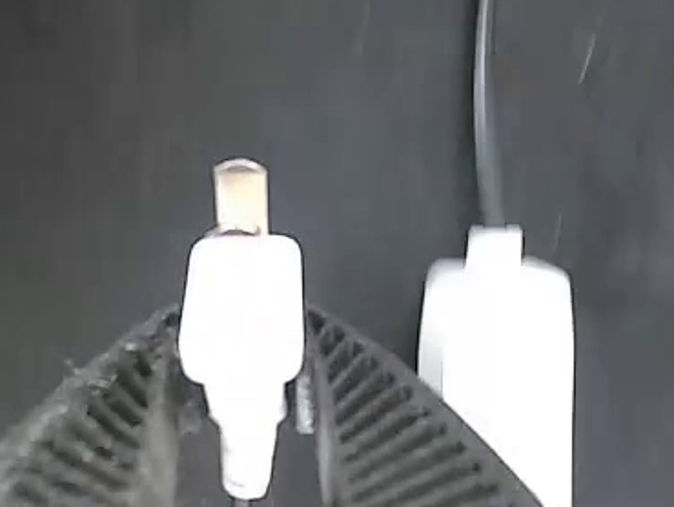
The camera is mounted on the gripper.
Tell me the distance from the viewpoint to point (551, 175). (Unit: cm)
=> 19cm.
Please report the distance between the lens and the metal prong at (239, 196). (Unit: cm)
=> Somewhere near 12cm.
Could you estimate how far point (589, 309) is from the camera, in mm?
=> Point (589, 309) sits about 199mm away.
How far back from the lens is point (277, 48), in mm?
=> About 168mm from the camera.
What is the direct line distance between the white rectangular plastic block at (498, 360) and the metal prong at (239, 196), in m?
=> About 0.08m.
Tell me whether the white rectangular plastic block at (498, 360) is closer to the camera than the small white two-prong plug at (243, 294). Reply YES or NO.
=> NO
